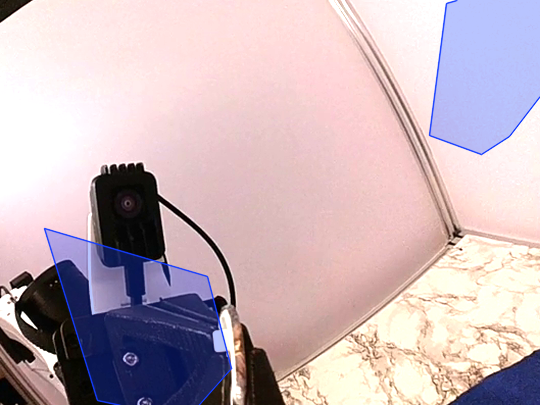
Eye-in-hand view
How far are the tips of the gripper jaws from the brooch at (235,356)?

About 1.3 centimeters.

